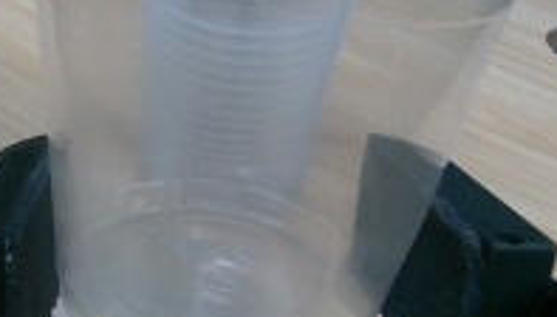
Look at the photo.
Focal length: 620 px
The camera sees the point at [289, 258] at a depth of 9 cm.
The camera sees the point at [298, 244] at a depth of 9 cm.
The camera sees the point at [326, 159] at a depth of 8 cm.
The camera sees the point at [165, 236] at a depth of 8 cm.
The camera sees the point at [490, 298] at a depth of 8 cm.
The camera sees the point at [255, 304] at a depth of 9 cm.
